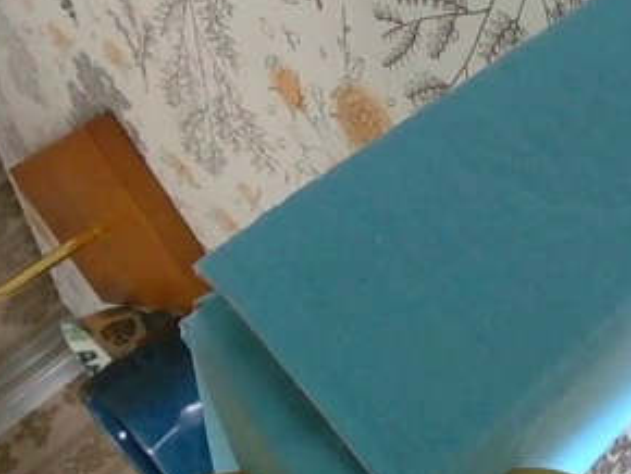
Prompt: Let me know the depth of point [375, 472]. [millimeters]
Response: Around 73 mm

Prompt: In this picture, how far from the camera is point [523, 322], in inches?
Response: Around 3.1 in

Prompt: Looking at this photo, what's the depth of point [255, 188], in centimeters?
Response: Around 37.5 cm

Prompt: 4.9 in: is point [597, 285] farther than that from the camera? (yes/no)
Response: No

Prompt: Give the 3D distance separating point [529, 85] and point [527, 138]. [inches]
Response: Around 0.3 in

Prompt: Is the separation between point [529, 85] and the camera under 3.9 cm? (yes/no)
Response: No

